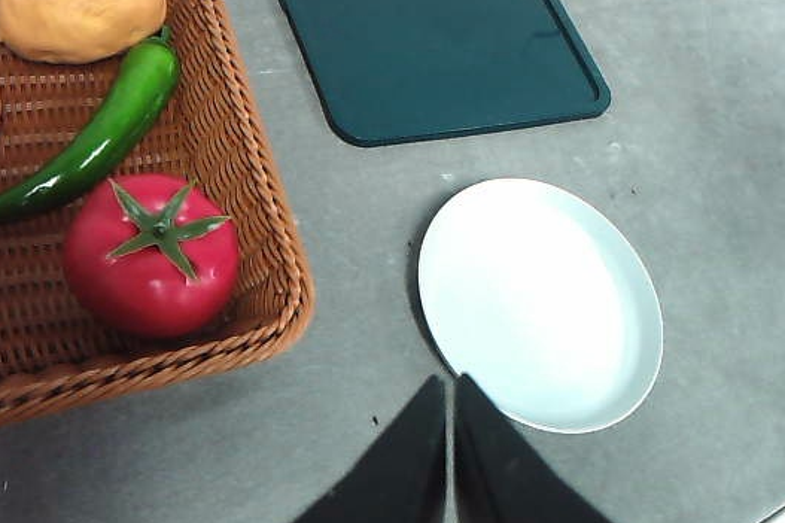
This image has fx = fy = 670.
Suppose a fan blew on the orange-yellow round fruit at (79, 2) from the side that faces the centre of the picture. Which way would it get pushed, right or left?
left
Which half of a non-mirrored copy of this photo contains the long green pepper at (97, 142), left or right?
left
